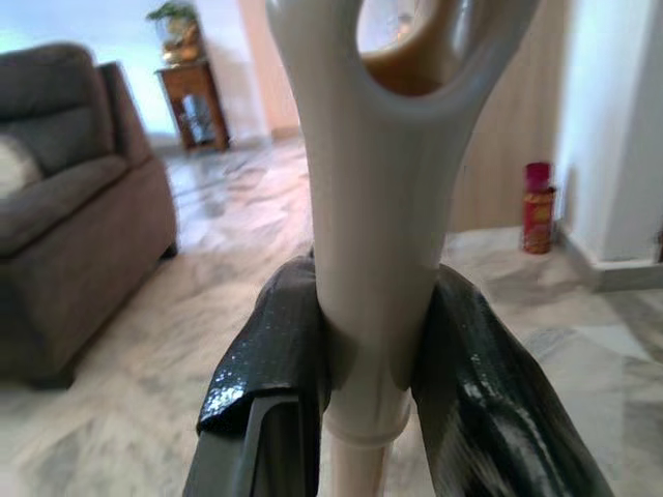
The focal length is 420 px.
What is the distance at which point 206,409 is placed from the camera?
61mm

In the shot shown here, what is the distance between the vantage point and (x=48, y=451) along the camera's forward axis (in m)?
1.059

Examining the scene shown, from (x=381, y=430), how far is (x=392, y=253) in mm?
53

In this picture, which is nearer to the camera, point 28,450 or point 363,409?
point 363,409

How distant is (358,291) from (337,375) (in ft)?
0.074

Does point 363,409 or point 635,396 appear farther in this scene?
point 635,396

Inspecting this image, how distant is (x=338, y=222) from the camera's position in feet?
0.204

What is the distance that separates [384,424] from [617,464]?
102.4cm

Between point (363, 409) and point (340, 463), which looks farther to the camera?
point (340, 463)

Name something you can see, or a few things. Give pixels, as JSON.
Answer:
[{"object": "sofa", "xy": [74, 249]}]

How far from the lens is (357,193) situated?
5.8 centimetres

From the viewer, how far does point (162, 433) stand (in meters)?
1.049

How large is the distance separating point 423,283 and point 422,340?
0.015 metres

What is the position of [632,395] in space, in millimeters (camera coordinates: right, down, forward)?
(671, 330, 942)

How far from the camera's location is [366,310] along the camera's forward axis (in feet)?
0.228

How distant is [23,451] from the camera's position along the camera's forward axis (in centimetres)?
107.7

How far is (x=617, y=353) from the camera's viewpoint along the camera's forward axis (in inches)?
40.68

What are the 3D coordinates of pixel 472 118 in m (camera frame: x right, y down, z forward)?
(0.020, -0.019, 0.060)
